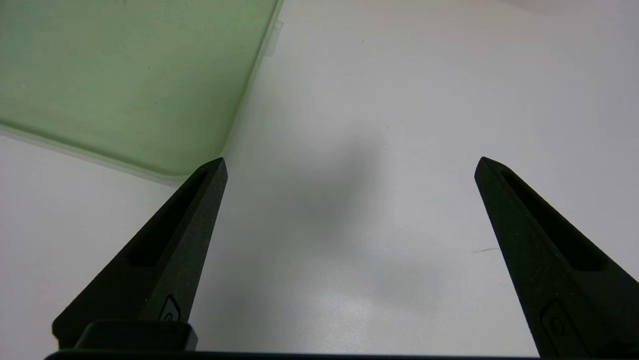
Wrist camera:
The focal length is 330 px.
Which has the larger depth value, the spot at pixel <104, 283> or the spot at pixel <145, 177>?
=> The spot at pixel <145, 177>
distance camera the spot at pixel <416, 326>
=> 0.221m
Which object has the greater depth, the spot at pixel <503, 104> or the spot at pixel <75, 343>?
=> The spot at pixel <503, 104>
distance the spot at pixel <351, 83> and the spot at pixel <145, 177>
=> 0.161m
How much extra depth does the spot at pixel <351, 83> have over the spot at pixel <179, 289>?
=> 0.169m
What is the Euclidean distance between the spot at pixel <179, 289> and the spot at pixel <75, 343>?
=> 0.024m
If I drew a straight line from the spot at pixel <104, 283> to the spot at pixel <503, 104>, how long would it be?
=> 0.284m
